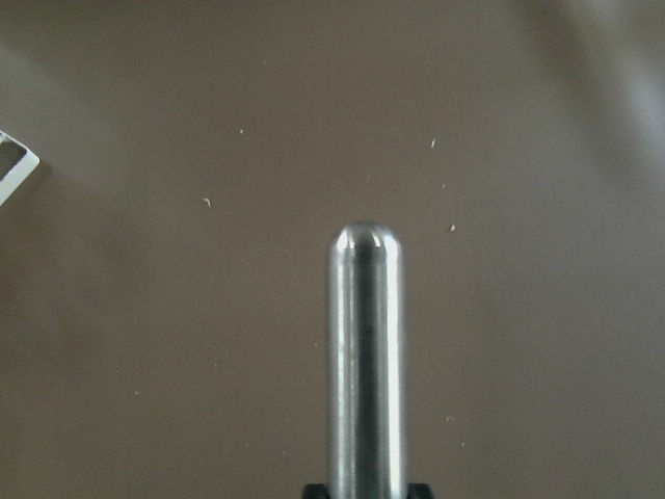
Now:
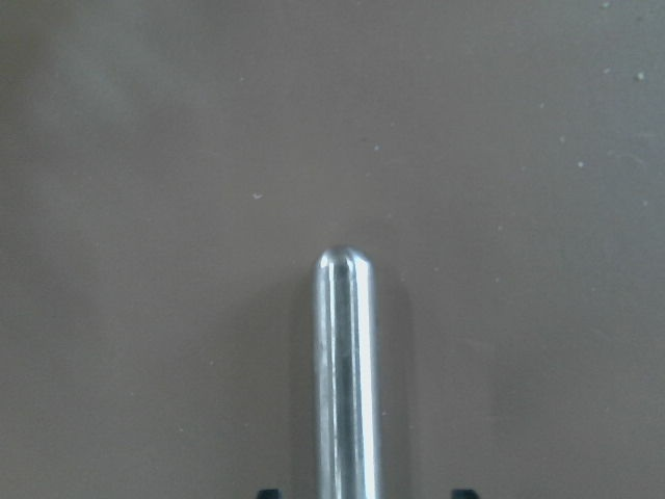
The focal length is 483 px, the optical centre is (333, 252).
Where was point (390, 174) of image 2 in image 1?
[220, 383]
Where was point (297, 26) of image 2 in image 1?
[173, 286]
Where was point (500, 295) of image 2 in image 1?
[281, 466]
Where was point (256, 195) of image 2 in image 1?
[133, 394]
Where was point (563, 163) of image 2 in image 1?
[325, 381]
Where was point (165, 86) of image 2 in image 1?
[84, 318]
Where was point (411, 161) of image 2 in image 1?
[234, 375]
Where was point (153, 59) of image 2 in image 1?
[78, 300]
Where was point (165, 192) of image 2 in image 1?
[74, 389]
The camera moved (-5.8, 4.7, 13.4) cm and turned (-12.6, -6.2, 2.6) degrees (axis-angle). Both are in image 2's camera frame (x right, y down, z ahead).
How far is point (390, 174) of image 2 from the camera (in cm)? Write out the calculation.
Match in image 1: (220, 383)
Lens distortion: small
With the camera's turn undone = (220, 383) rotated by (12.6, 6.2, -2.6) degrees = (280, 276)
Shift in x = 280 - 390 = -110 px
Pixels from centre = 280 - 333 = -53 px
Depth = (focal length × move right - pixels from centre × move ahead) / shift = (483 × (-5.8) - (-53) × 13.4) / (-110) = (-2801.4 - (-710.2)) / (-110) = -2091.2 / (-110) = 19.0 cm
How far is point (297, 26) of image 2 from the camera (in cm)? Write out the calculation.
Match in image 1: (173, 286)
Lens distortion: small
With the camera's turn undone = (173, 286) rotated by (12.6, 6.2, -2.6) degrees = (228, 186)
Shift in y = 186 - 26 = 160 px
Pixels from centre = 186 - 252 = -66 px
Depth = (focal length × move down - pixels from centre × move ahead) / shift = (483 × 4.7 - (-66) × 13.4) / 160 = (2270.1 - (-884.4)) / 160 = 3154.5 / 160 = 19.7 cm
